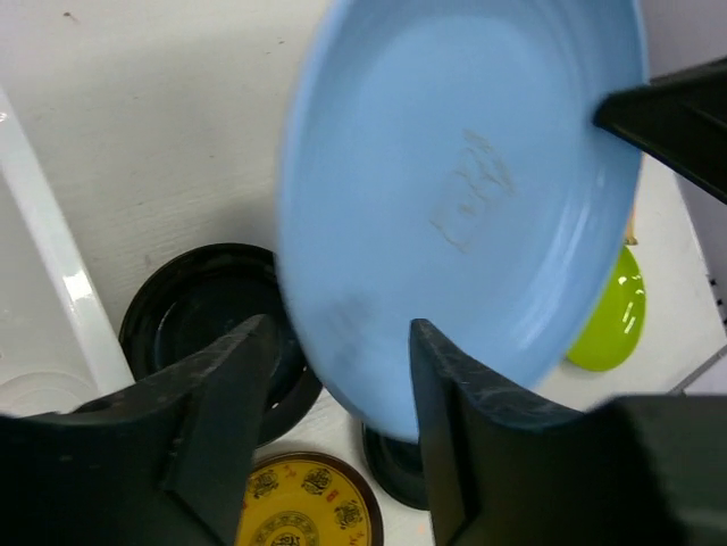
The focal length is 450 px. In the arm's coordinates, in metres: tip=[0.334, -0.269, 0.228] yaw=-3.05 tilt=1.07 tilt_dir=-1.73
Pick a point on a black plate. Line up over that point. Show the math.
Black plate: at (212, 287)
Spot straight below the gripper: (338, 327)
Gap right in the picture ~ -0.018 m
Gap up in the picture ~ 0.033 m
Picture right, in the arm's axes = (cos(yaw), sin(yaw)) = (cos(-3.05), sin(-3.05)) = (-0.996, -0.091)
Picture up, in the arm's axes = (-sin(yaw), cos(yaw)) = (0.091, -0.996)
Move = gap right * picture right + gap up * picture up = -0.018 * (-0.996, -0.091) + 0.033 * (0.091, -0.996) = (0.021, -0.031) m
New position = tip + move = (0.334, -0.269) + (0.021, -0.031) = (0.355, -0.300) m
Distance to move = sqrt(0.021**2 + (-0.031)**2) = 0.037 m
Lined up before the move (within 0.02 m)? 0.037 >= 0.02, so no
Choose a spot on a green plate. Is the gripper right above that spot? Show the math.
Green plate: at (607, 341)
Spot straight below the gripper: (338, 327)
Gap right in the picture ~ 0.393 m
Gap up in the picture ~ -0.009 m
Picture right, in the arm's axes = (cos(yaw), sin(yaw)) = (cos(-3.05), sin(-3.05)) = (-0.996, -0.091)
Picture up, in the arm's axes = (-sin(yaw), cos(yaw)) = (0.091, -0.996)
Move = gap right * picture right + gap up * picture up = 0.393 * (-0.996, -0.091) + (-0.009) * (0.091, -0.996) = (-0.392, -0.027) m
New position = tip + move = (0.334, -0.269) + (-0.392, -0.027) = (-0.058, -0.296) m
Distance to move = sqrt((-0.392)**2 + (-0.027)**2) = 0.393 m
Lined up (within 0.02 m)? 0.393 >= 0.02, so no
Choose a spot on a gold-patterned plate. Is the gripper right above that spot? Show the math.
Gold-patterned plate: at (307, 499)
Spot straight below the gripper: (338, 327)
Gap right in the picture ~ 0.060 m (as if seen from straight overhead; perspective puts the point's pixel left of the landing spot)
Gap up in the picture ~ -0.130 m
Picture right, in the arm's axes = (cos(yaw), sin(yaw)) = (cos(-3.05), sin(-3.05)) = (-0.996, -0.091)
Picture up, in the arm's axes = (-sin(yaw), cos(yaw)) = (0.091, -0.996)
Move = gap right * picture right + gap up * picture up = 0.060 * (-0.996, -0.091) + (-0.130) * (0.091, -0.996) = (-0.072, 0.124) m
New position = tip + move = (0.334, -0.269) + (-0.072, 0.124) = (0.262, -0.145) m
Distance to move = sqrt((-0.072)**2 + 0.124**2) = 0.143 m
Lined up (within 0.02 m)? 0.143 >= 0.02, so no
